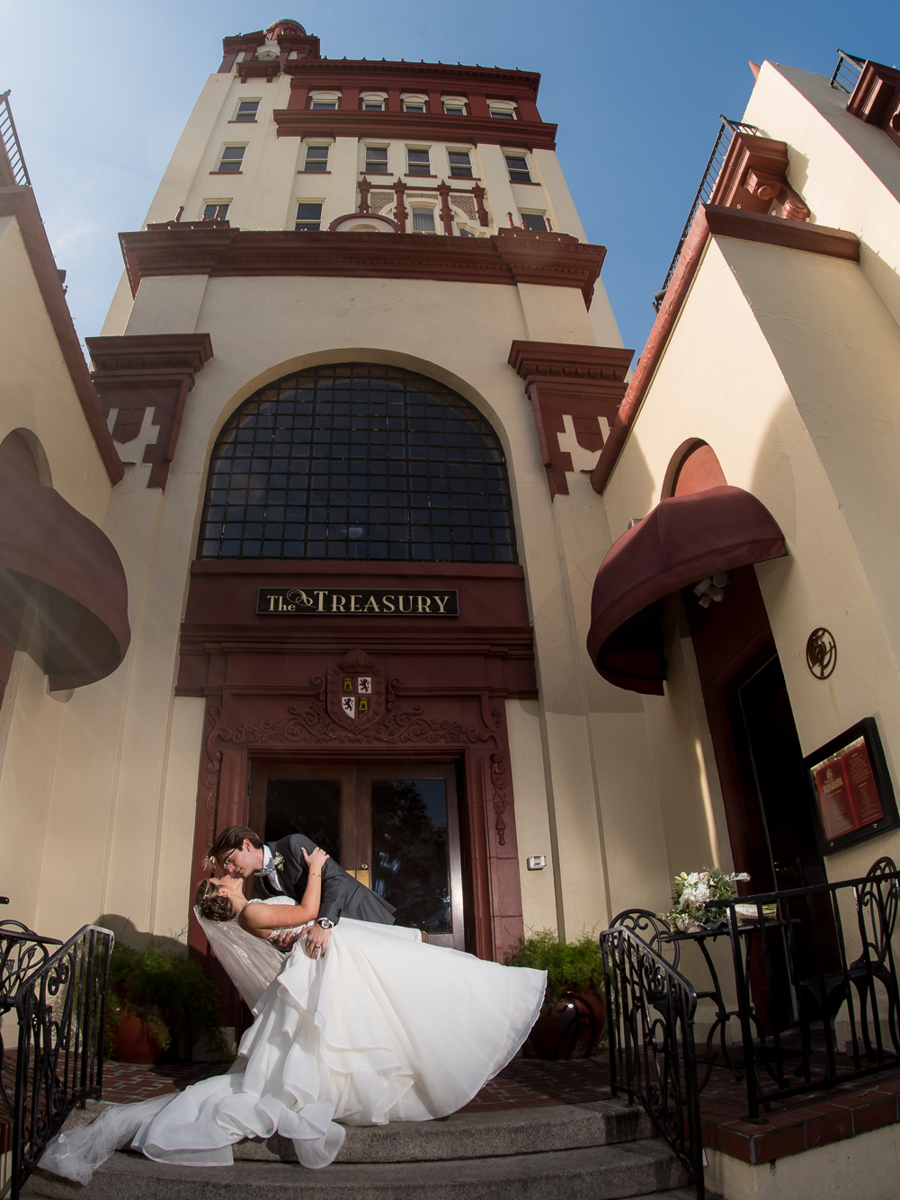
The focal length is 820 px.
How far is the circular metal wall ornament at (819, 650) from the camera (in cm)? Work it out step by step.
Endpoints: (821, 627), (821, 679)
Real size: about 34.9 cm
Apparent size = 679 - 627 = 52 px
Distance from the camera = focal length * real size / apparent size = 820 * 34.9 / 52 = 550.3 cm
